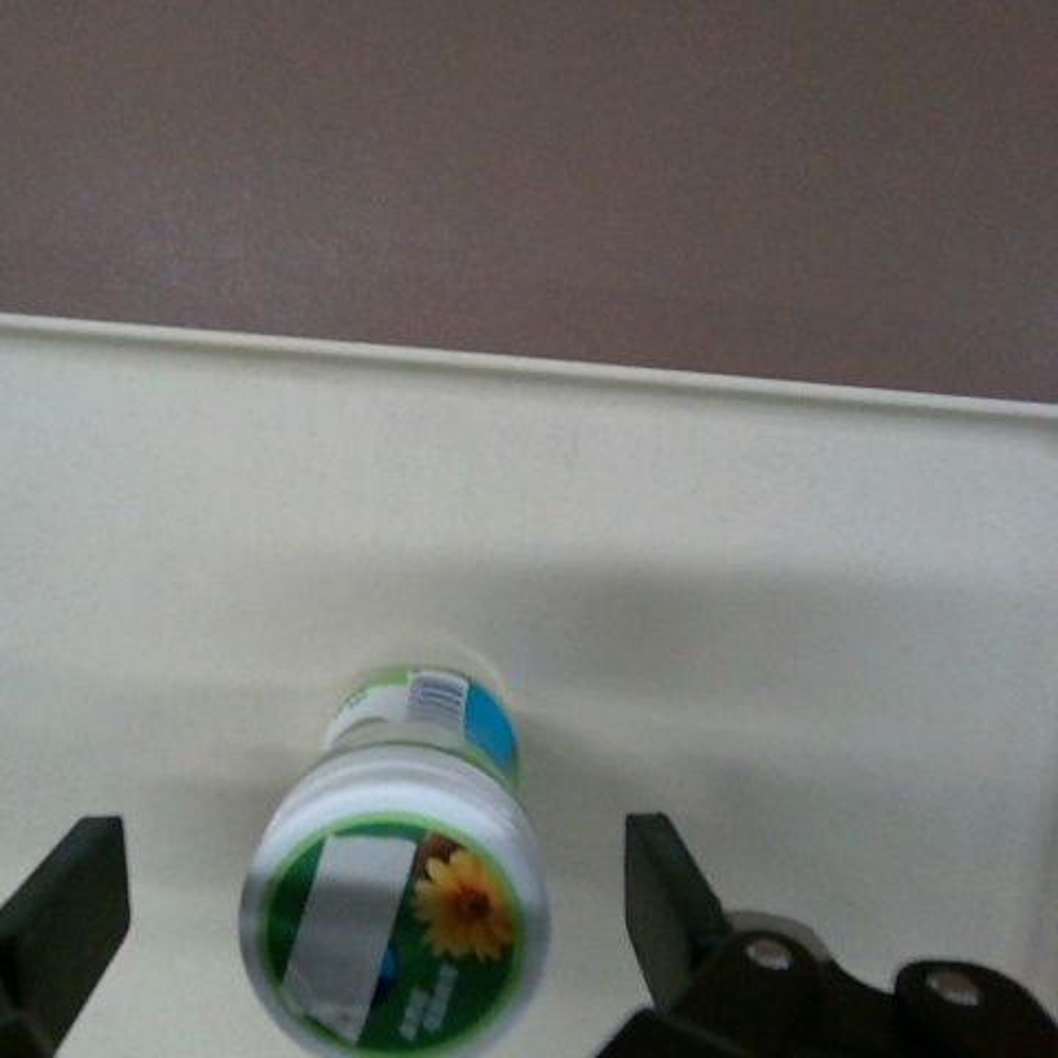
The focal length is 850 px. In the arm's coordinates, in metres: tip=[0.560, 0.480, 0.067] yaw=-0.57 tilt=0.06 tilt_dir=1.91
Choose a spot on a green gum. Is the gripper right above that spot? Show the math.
Green gum: pixel (395, 895)
Spot straight below the gripper: (380, 822)
Error right in the picture ≈ 0.005 m
Error up in the picture ≈ -0.003 m
Picture right, in the arm's axes = (cos(yaw), sin(yaw)) = (cos(-0.57), sin(-0.57)) = (0.842, -0.540)
Picture up, in the arm's axes = (-sin(yaw), cos(yaw)) = (0.540, 0.842)
Move = error right · picture right + error up · picture up = 0.005 · (0.842, -0.540) + (-0.003) · (0.540, 0.842) = (0.003, -0.005) m
Target = tip + move = (0.560, 0.480) + (0.003, -0.005) = (0.563, 0.475) m
Length of the move = √(0.003² + (-0.005)²) = 0.006 m
Lined up (within 0.02 m)? 0.006 < 0.02, so yes
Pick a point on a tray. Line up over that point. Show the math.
Tray: pixel (49, 576)
Spot straight below the gripper: (380, 822)
Error right in the picture ≈ -0.099 m
Error up in the picture ≈ 0.035 m
Picture right, in the arm's axes = (cos(yaw), sin(yaw)) = (cos(-0.57), sin(-0.57)) = (0.842, -0.540)
Picture up, in the arm's axes = (-sin(yaw), cos(yaw)) = (0.540, 0.842)
Move = error right · picture right + error up · picture up = -0.099 · (0.842, -0.540) + 0.035 · (0.540, 0.842) = (-0.064, 0.083) m
Target = tip + move = (0.560, 0.480) + (-0.064, 0.083) = (0.496, 0.563) m
Length of the move = √((-0.064)² + 0.083²) = 0.105 m
Lined up before the move (within 0.02 m)? 0.105 ≥ 0.02, so no
